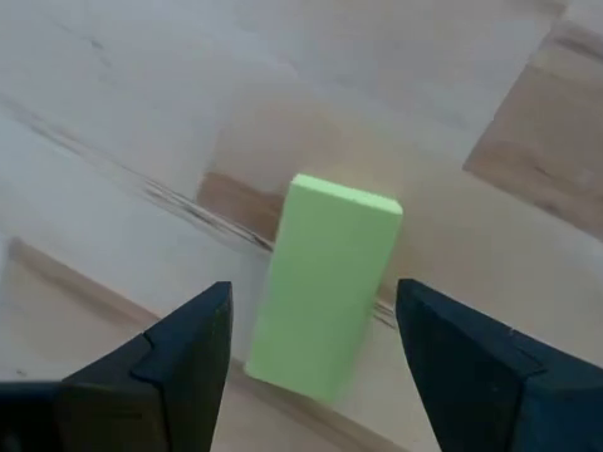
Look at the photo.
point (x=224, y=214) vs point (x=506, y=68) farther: Point (x=224, y=214)
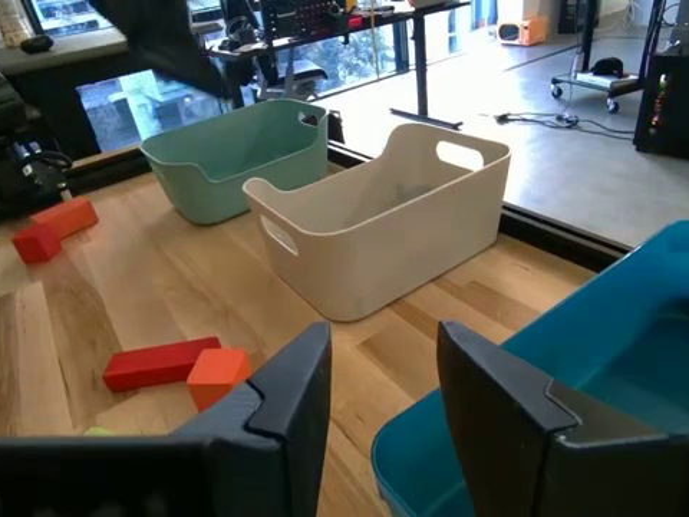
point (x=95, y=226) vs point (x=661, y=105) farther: Point (x=661, y=105)
